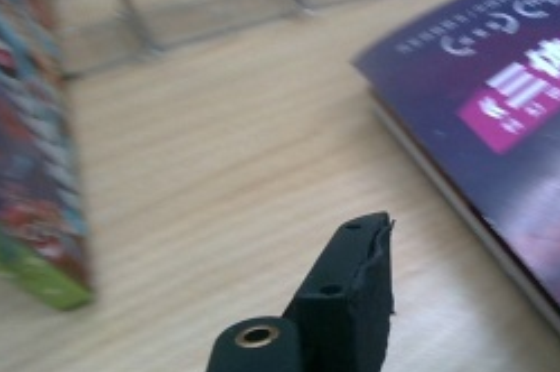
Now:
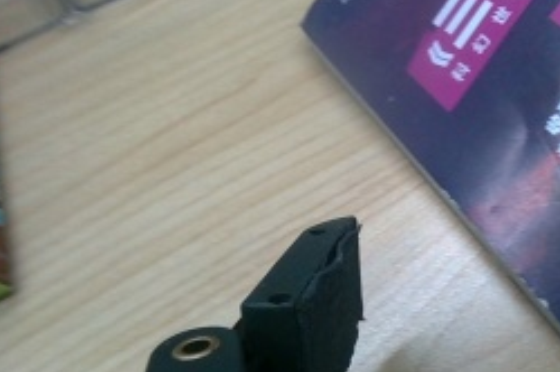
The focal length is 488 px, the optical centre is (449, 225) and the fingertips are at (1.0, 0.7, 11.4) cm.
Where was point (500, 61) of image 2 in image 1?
[552, 126]
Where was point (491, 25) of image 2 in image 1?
[545, 98]
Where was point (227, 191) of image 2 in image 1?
[296, 229]
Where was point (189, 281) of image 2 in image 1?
[263, 306]
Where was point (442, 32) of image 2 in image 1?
[497, 93]
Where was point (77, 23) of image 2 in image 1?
[151, 60]
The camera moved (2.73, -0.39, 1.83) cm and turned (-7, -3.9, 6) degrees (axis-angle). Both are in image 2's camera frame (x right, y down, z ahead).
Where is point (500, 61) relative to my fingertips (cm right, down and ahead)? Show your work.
Same point in image 1: (552, 126)
Lens distortion: small
With the camera's turn undone = (552, 126) rotated by (7, 3.9, -6) degrees = (577, 47)
Shift in x = 577 - 500 = 77 px
Pixels from centre = 577 - 449 = 128 px
Depth = (focal length · move right - pixels from centre · move ahead) / shift = (488 · 2.73 - 128 · 1.83) / 77 = (1332.24 - 234.24) / 77 = 1098 / 77 = 14.3 cm
Right of the camera = (x - centre x) · depth / focal length = (500 - 449) · 14.3 / 488 = 1.5 cm
Down from the camera = (y - centre y) · depth / focal length = (61 - 225) · 14.3 / 488 = -4.8 cm
Offset = (right, down, depth) - fingertips = (1.5, -4.8, 14.3) - (1.0, 0.7, 11.4) = (0.5, -5.5, 2.9) cm
Between the fingers? no
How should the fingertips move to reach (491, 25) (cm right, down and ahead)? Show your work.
Same point in image 1: (545, 98)
Lens distortion: small
With the camera's turn undone = (545, 98) rotated by (7, 3.9, -6) degrees = (567, 18)
Shift in x = 567 - 491 = 76 px
Pixels from centre = 567 - 449 = 118 px
Depth = (focal length · move right - pixels from centre · move ahead) / shift = (488 · 2.73 - 118 · 1.83) / 76 = (1332.24 - 215.94) / 76 = 1116.3 / 76 = 14.7 cm
Right of the camera = (x - centre x) · depth / focal length = (491 - 449) · 14.7 / 488 = 1.3 cm
Down from the camera = (y - centre y) · depth / focal length = (25 - 225) · 14.7 / 488 = -6.0 cm
Offset = (right, down, depth) - fingertips = (1.3, -6.0, 14.7) - (1.0, 0.7, 11.4) = (0.3, -6.7, 3.3) cm
Between the fingers? no
